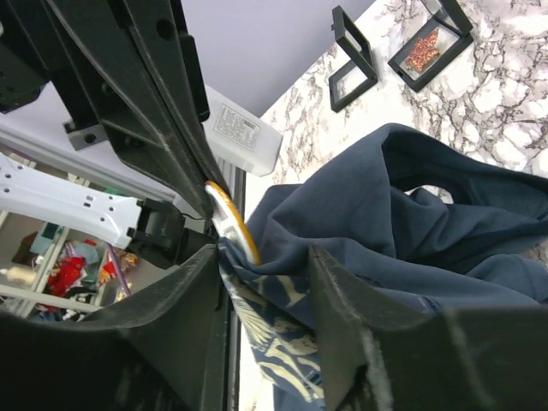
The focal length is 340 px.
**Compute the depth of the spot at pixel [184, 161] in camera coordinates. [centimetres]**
14.2 cm

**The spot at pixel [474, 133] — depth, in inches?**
11.3 in

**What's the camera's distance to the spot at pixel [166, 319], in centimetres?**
7.6 cm

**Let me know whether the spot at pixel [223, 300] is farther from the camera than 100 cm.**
no

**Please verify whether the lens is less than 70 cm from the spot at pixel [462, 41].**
yes

